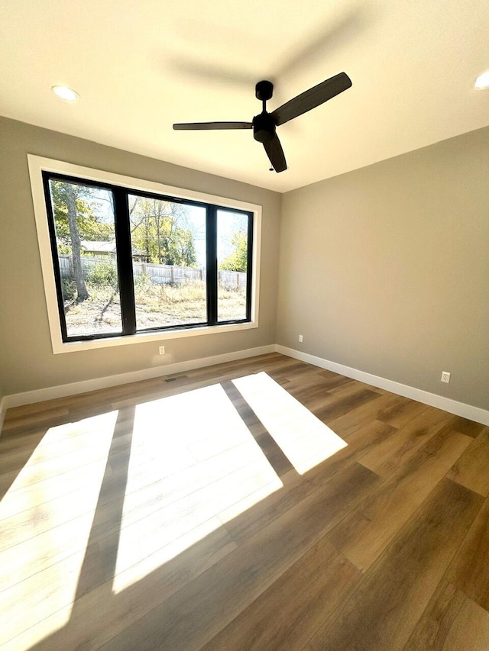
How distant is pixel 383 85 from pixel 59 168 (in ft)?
9.15

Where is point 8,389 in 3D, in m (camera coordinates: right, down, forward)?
(-2.28, 0.62, 2.45)

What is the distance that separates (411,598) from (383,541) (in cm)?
23

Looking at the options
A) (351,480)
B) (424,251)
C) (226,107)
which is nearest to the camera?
(351,480)

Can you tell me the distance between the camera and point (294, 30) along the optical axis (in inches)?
53.7

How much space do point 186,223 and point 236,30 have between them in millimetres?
2099

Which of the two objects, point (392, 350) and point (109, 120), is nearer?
point (109, 120)

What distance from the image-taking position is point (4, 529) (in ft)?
4.29

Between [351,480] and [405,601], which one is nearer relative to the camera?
[405,601]

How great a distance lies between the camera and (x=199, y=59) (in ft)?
5.12

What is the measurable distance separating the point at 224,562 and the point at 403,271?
2927 millimetres

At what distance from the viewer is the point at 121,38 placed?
4.67 ft

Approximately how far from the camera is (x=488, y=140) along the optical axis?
83.6 inches

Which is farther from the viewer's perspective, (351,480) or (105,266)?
(105,266)

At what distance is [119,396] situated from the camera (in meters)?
2.73

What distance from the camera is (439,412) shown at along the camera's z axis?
8.23 ft

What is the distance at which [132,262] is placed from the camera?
298 centimetres

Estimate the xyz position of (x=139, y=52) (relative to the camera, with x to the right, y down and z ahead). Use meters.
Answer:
(-0.63, -1.64, 1.51)

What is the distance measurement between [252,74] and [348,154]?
4.82 ft

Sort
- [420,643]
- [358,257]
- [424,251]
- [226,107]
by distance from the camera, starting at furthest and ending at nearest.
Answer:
[358,257], [424,251], [226,107], [420,643]

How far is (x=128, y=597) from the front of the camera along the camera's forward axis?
1034 millimetres

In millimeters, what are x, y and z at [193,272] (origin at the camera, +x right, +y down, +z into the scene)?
(-700, -726, 3479)

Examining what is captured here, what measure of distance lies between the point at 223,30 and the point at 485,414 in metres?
3.48
